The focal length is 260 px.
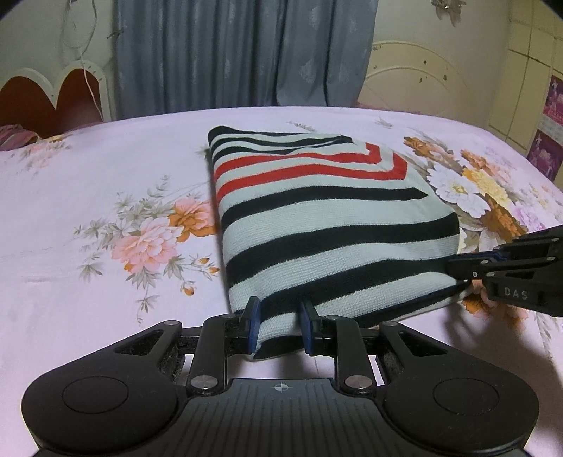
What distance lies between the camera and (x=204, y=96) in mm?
1336

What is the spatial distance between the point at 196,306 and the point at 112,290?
0.076 meters

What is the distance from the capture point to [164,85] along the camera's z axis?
4.000ft

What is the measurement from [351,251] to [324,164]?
0.112 meters

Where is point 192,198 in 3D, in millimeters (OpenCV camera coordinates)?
(-97, -46, 272)

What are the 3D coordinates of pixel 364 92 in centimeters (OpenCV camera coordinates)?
(57.7, -103.2, 156.0)

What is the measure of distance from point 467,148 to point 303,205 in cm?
59.9

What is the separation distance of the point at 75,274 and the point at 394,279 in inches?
10.66

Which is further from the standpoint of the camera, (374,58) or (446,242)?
(374,58)

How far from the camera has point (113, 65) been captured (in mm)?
1026

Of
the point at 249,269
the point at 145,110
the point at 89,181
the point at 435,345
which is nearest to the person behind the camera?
the point at 435,345

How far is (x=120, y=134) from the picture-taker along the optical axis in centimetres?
41.1

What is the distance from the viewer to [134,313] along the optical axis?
167mm

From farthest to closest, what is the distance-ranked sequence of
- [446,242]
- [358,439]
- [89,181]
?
1. [89,181]
2. [446,242]
3. [358,439]

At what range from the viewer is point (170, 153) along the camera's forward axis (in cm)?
35.2

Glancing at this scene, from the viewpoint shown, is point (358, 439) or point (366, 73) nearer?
point (358, 439)

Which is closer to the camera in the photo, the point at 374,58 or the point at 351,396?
the point at 351,396

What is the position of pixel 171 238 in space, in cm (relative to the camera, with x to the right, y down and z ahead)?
(-10.1, -0.2, 22.7)

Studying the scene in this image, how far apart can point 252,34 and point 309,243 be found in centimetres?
156.1

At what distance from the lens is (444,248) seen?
215 mm

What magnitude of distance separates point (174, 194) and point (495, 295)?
32.3 cm

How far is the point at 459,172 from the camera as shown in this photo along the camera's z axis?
0.419 meters

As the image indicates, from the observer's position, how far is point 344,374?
2.54 inches
